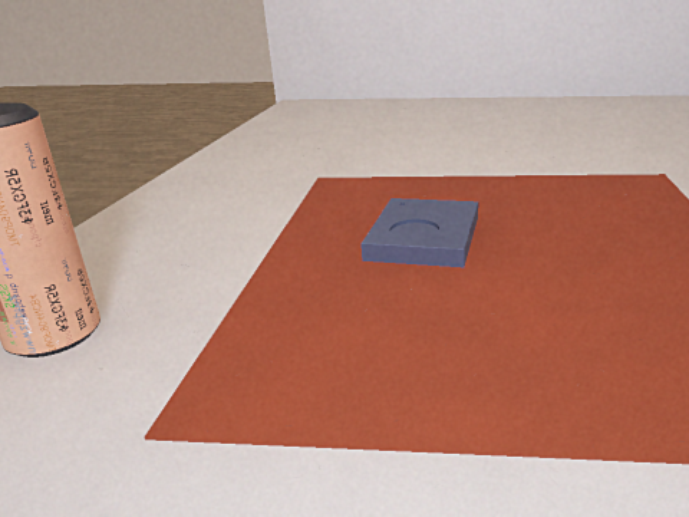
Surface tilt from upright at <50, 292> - 0°
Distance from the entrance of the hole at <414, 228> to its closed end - 0.3 cm
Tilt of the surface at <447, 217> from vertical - 90°
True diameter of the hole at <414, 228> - 3.6 cm
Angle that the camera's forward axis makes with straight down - 64°
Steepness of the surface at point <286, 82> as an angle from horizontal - 90°
